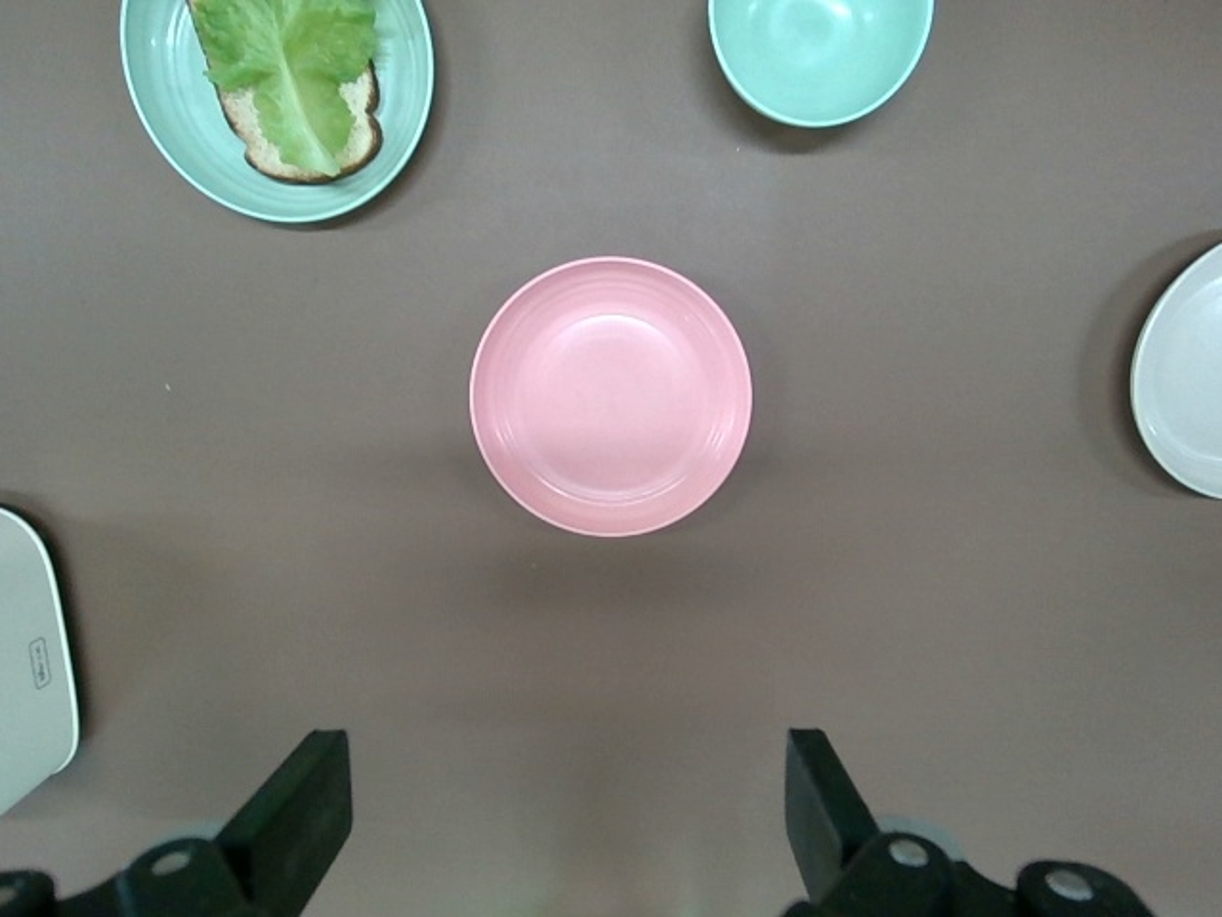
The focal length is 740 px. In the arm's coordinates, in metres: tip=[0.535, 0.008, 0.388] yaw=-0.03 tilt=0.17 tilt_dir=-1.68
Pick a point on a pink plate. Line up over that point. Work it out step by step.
Pink plate: pixel (608, 377)
Where the gripper would land: (609, 417)
Offset right in the picture ≈ 0.000 m
Offset up in the picture ≈ 0.029 m
Picture right, in the arm's axes = (cos(yaw), sin(yaw)) = (cos(-0.03), sin(-0.03)) = (1.000, -0.030)
Picture up, in the arm's axes = (-sin(yaw), cos(yaw)) = (0.030, 1.000)
Move = offset right × picture right + offset up × picture up = 0.000 × (1.000, -0.030) + 0.029 × (0.030, 1.000) = (0.001, 0.029) m
Goal = tip + move = (0.535, 0.008) + (0.001, 0.029) = (0.536, 0.037) m
Distance to move = √(0.001² + 0.029²) = 0.029 m
Already lined up (within 0.02 m)? 0.029 ≥ 0.02, so no
